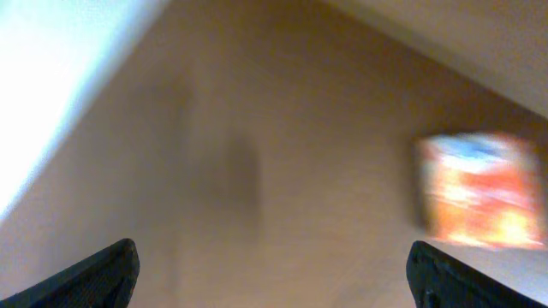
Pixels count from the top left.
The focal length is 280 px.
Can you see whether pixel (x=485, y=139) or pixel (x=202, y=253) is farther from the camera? pixel (x=202, y=253)
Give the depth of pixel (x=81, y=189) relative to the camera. roughly 35.2 cm
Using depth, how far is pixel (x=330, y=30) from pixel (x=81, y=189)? roughly 35.4 cm
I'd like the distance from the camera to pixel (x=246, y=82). roughly 29.9 cm
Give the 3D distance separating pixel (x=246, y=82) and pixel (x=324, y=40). roughly 9.1 cm
